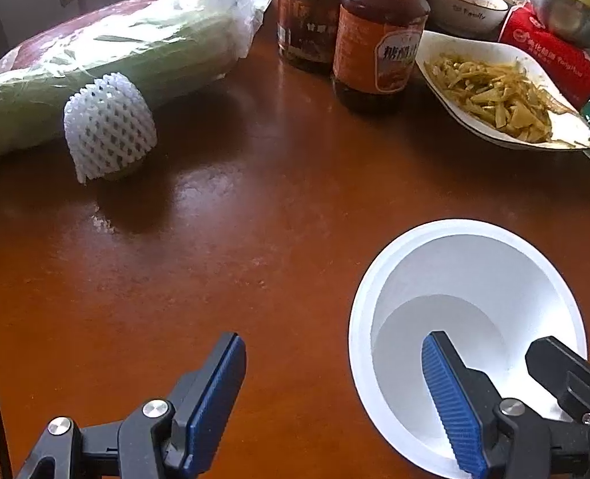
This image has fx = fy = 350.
Looking through the camera, the point at (458, 412) is about 0.076m away.
As the crow flies, the point at (490, 211) to the point at (373, 224) is 0.087m.
From the lens, the point at (490, 211) is about 0.212m away.
